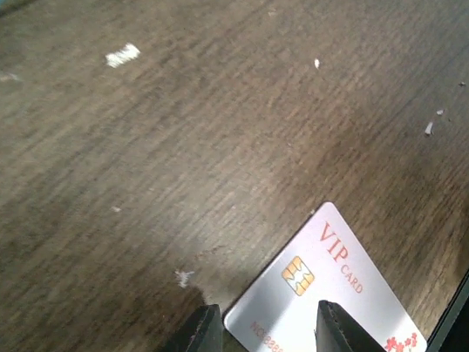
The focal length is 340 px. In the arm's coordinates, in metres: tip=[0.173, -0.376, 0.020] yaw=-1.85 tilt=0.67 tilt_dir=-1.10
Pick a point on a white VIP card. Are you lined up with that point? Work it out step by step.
White VIP card: at (322, 264)
Where the gripper would land, going straight down: (251, 313)
Offset right in the picture ≈ 0.028 m
Offset up in the picture ≈ 0.012 m
Picture right, in the arm's axes = (cos(yaw), sin(yaw)) = (cos(-1.85), sin(-1.85)) = (-0.276, -0.961)
Picture up, in the arm's axes = (-sin(yaw), cos(yaw)) = (0.961, -0.276)
Move = offset right * picture right + offset up * picture up = 0.028 * (-0.276, -0.961) + 0.012 * (0.961, -0.276) = (0.004, -0.030) m
New position = tip + move = (0.173, -0.376) + (0.004, -0.030) = (0.177, -0.406) m
Distance to move = sqrt(0.004^2 + (-0.030)^2) = 0.030 m
Lined up (within 0.02 m)? 0.030 >= 0.02, so no
